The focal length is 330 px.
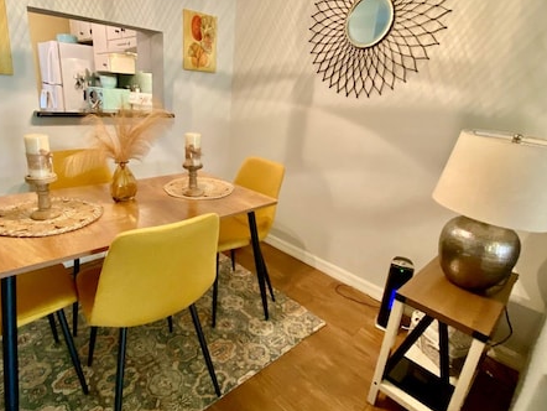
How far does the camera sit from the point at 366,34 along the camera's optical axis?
1976 millimetres

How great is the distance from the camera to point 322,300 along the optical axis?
7.23 ft

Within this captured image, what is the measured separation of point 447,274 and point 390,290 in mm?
529

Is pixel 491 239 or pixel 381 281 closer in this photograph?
pixel 491 239

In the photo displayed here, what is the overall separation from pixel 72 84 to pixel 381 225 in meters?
3.09

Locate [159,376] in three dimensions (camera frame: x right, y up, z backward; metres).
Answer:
(-0.54, -0.79, -1.49)

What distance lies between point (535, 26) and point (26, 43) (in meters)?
2.56

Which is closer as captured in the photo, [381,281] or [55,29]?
[381,281]

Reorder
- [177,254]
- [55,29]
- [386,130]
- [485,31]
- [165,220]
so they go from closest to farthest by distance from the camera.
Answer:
[177,254] → [165,220] → [485,31] → [386,130] → [55,29]

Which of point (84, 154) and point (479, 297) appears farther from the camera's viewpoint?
point (84, 154)

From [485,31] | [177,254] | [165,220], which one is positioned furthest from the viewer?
[485,31]

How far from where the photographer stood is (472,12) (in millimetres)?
1643

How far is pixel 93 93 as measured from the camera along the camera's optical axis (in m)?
2.54

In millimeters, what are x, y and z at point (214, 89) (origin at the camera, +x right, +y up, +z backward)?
(-524, 1010, -2780)

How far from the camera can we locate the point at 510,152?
1.14 meters

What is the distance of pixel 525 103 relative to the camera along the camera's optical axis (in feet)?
5.21

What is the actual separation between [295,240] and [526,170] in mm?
1736

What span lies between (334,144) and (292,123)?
16.0 inches

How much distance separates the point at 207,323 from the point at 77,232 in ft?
3.22

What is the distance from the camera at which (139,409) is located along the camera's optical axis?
1.33 meters

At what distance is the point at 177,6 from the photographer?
2.35 metres

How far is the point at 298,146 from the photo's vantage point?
8.21ft

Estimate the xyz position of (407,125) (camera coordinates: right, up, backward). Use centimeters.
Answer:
(75, 46, -194)
